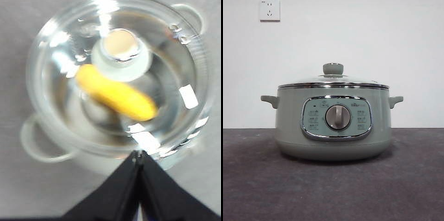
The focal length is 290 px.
The yellow corn @ [116, 93] is how far from the camera? Answer in cm.
Answer: 43.7
How far into the scene is the spot at [47, 209], counting from the camera? Answer in cm.
Answer: 46.8
Which sits further from the lens, the spot at [148, 162] or the spot at [122, 47]?
Answer: spot at [122, 47]
Tell me the distance from the viewpoint to the spot at [189, 136]. Answer in cm.
Answer: 37.4
What's the depth to the spot at [111, 63]? Answer in cm.
Answer: 33.3
The spot at [138, 1] — depth? Answer in cm.
Answer: 40.9
How far back from the lens is the spot at [177, 178]? Answer in cm.
Answer: 46.9
